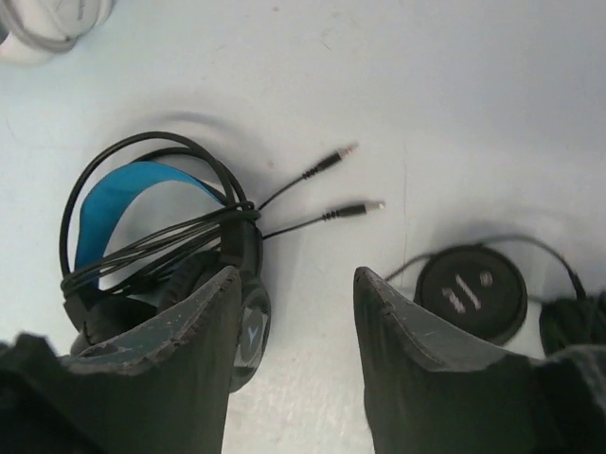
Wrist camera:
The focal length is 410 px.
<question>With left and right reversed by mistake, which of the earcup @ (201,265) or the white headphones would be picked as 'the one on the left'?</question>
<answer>The earcup</answer>
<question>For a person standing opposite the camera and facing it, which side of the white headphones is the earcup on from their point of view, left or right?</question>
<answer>Left</answer>
